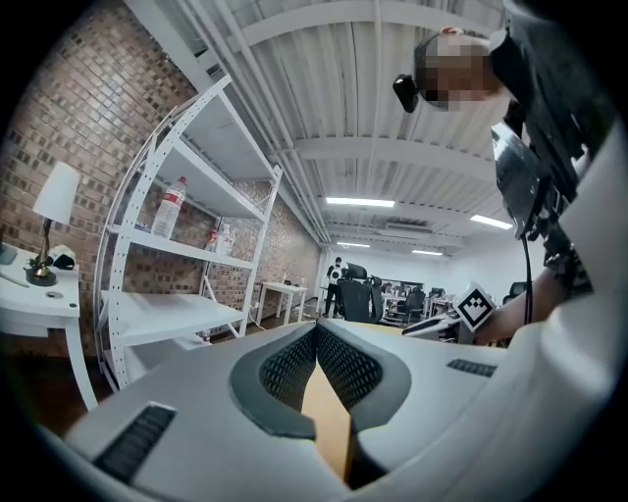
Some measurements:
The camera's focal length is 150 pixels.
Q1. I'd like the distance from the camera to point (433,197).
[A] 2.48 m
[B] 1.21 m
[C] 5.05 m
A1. A

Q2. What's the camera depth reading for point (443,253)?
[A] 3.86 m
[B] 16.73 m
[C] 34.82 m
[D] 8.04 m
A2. A

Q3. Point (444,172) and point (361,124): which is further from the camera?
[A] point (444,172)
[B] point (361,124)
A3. A

